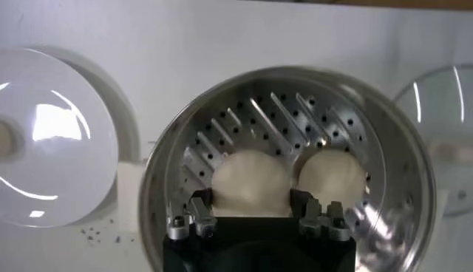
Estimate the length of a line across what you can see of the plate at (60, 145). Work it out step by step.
True size ≈ 30.8 cm
Edge pixels: (59, 60), (59, 225)
Size in pixels = 225 - 60 = 165 px
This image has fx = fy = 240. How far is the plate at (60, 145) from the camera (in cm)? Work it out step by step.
Distance from the camera = focal length · true size / size in pixels = 240 · 30.8 / 165 = 44.8 cm
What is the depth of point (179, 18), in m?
0.406
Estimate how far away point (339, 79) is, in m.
0.216
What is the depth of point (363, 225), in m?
0.313
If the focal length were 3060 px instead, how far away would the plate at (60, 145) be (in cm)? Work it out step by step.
Distance from the camera = focal length · true size / size in pixels = 3060 · 30.8 / 165 = 571.2 cm
